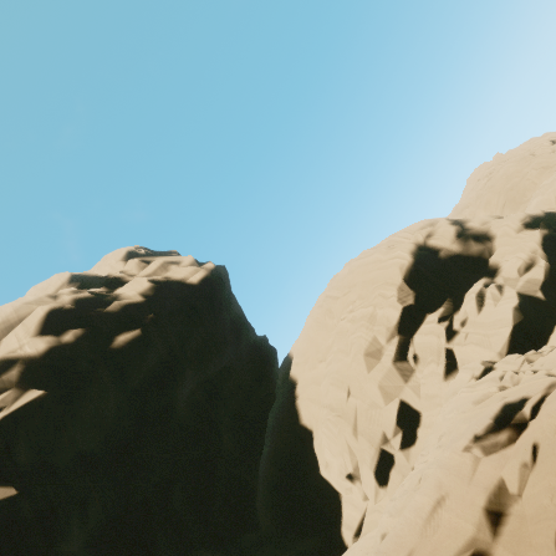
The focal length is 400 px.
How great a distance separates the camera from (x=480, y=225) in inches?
1009

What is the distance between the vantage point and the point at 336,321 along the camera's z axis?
937 inches

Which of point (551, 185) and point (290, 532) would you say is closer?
point (290, 532)

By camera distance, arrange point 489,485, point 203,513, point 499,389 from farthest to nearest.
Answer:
point 203,513
point 499,389
point 489,485

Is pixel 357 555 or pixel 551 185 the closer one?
pixel 357 555

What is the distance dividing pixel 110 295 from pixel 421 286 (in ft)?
79.5

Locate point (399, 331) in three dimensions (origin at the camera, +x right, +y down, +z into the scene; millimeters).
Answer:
(5760, 2509, 18740)

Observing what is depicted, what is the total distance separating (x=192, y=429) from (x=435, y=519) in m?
19.2

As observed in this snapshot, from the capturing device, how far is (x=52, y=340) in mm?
25743

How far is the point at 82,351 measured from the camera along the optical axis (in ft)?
85.5

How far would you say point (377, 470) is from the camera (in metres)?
16.6

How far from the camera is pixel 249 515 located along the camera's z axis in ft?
73.1

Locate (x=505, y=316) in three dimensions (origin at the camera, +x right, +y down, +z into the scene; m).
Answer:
(9.63, 1.62, 16.66)

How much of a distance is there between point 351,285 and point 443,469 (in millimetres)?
13489

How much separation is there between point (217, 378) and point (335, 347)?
12.4 metres

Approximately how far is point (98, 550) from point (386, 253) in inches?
804

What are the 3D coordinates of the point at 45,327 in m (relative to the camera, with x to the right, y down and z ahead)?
(-15.43, 3.28, 27.05)

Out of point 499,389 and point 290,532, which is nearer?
point 499,389

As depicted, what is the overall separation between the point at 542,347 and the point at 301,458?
12.8 meters

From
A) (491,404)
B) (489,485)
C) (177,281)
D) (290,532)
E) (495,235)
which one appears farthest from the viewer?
(177,281)

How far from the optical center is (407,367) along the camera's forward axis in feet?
59.2

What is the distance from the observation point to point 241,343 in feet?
117

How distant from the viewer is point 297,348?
26.0 m
